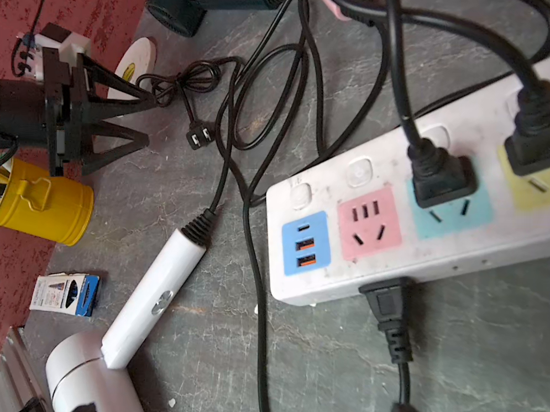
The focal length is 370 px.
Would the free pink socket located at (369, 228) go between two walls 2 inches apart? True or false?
True.
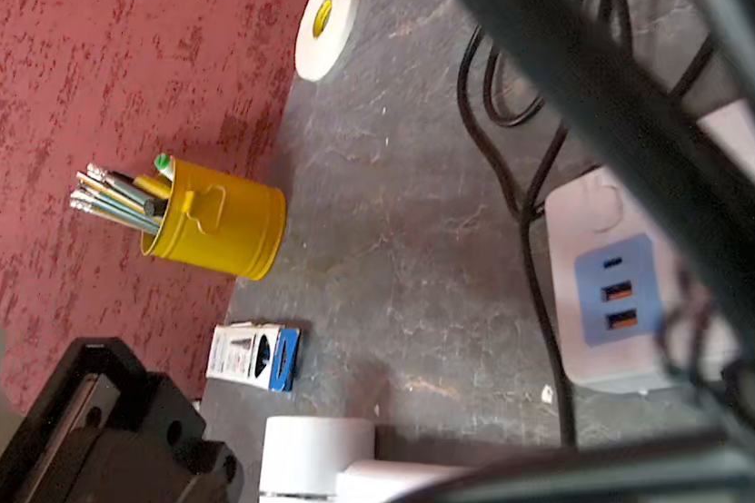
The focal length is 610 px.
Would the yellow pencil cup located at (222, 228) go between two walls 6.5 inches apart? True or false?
True.
